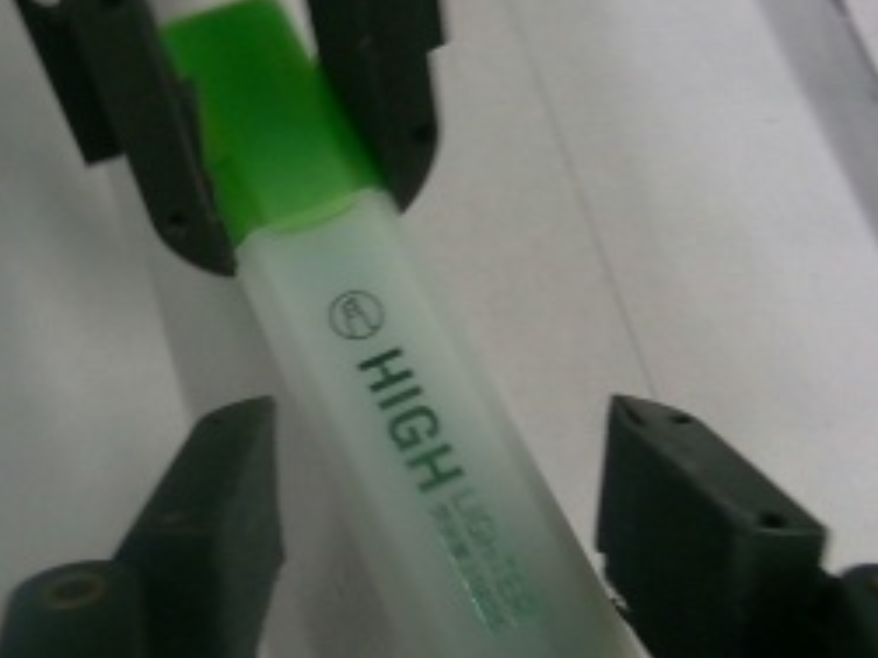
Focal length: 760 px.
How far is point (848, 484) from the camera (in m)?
0.16
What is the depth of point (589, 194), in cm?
16.8
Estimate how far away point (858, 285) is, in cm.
17.9
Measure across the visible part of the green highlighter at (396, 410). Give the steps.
True span ≈ 2.3 cm
Endpoints: (320, 444), (480, 373)
Span in pixels = √((480 - 320)² + (444 - 373)²) = 175 px
